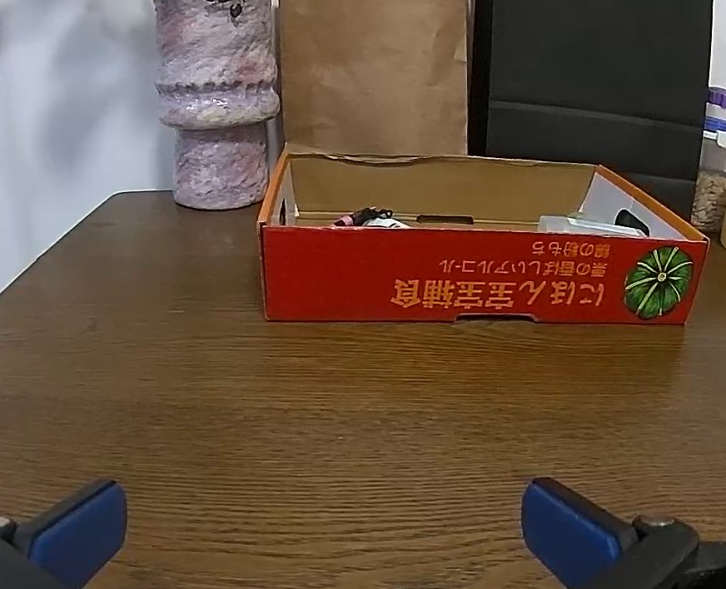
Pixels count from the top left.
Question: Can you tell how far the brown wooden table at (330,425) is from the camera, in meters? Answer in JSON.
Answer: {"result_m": 0.328}

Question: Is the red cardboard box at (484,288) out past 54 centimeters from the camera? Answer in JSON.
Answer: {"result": false}

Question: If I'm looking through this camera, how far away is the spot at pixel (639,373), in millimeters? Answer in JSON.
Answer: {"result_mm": 382}

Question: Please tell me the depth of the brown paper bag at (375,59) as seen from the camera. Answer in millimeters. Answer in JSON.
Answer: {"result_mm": 640}

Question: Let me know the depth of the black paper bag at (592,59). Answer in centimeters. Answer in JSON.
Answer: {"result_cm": 59.0}

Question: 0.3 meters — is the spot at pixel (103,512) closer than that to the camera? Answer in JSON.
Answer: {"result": true}

